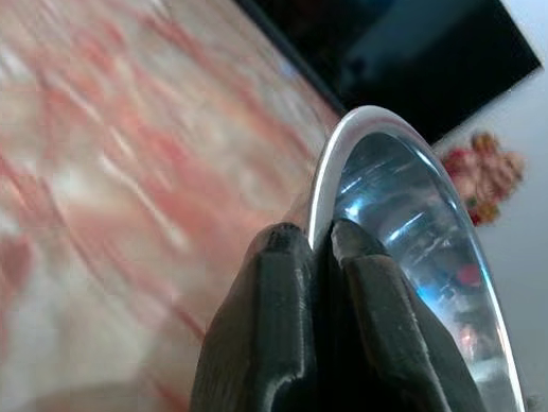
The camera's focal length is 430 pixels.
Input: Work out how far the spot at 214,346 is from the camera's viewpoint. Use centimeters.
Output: About 6.6 centimeters.
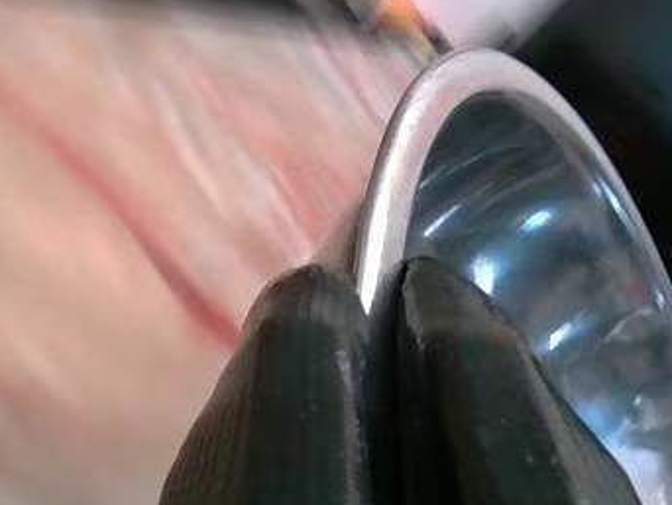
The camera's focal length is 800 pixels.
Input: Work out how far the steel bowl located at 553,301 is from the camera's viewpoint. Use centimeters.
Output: About 19.4 centimeters.
